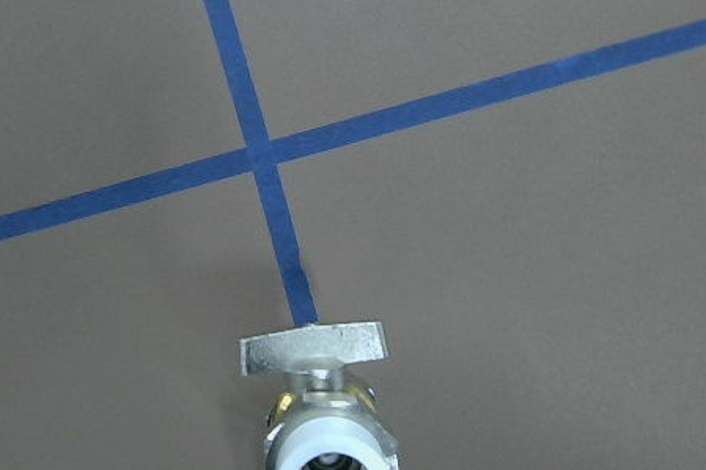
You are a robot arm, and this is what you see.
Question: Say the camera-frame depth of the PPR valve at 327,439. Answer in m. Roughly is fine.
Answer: 0.20

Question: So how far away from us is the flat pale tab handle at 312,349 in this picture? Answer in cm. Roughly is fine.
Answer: 24

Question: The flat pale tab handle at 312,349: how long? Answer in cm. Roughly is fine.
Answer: 5

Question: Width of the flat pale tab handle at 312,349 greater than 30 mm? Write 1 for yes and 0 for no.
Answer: 0

